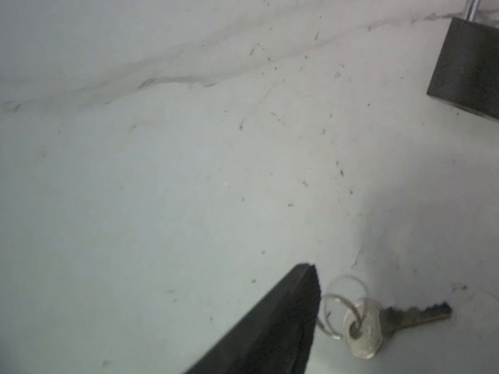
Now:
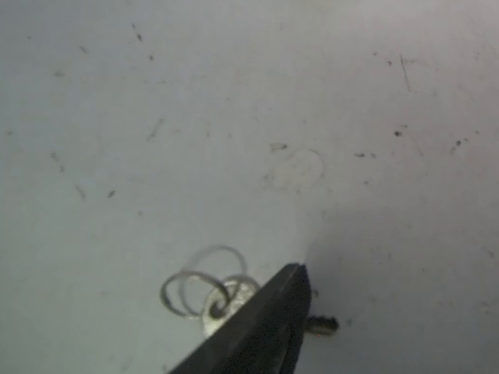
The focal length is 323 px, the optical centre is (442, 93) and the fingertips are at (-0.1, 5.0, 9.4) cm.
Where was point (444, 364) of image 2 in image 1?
out of view
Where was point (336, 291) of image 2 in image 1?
out of view
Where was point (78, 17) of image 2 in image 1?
[300, 156]
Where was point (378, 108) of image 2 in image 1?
out of view
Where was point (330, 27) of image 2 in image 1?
out of view
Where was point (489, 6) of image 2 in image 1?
out of view
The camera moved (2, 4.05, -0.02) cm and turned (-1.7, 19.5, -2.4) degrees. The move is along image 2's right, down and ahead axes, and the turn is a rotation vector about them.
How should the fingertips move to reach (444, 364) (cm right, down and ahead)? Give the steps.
Same point in image 1: out of view, so can't triangulate
Estimated depth ~ 10.0 cm
Right of the camera ~ 0.1 cm
Down from the camera ~ 7.9 cm
From the fingertips = (right, down, depth) - fingertips = (0.1, 7.9, 10.0) - (-0.1, 5.0, 9.4) = (0.2, 2.9, 0.6) cm
Is that point where the fingertips would close? no
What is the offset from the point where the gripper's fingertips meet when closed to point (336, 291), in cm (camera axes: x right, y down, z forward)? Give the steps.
Same point in image 1: out of view, so can't triangulate
Estimated depth ~ 10.1 cm
Right of the camera ~ -3.3 cm
Down from the camera ~ 5.8 cm
From the fingertips = (right, down, depth) - fingertips = (-3.3, 5.8, 10.1) - (-0.1, 5.0, 9.4) = (-3.2, 0.8, 0.7) cm
Is that point where the fingertips would close? maybe
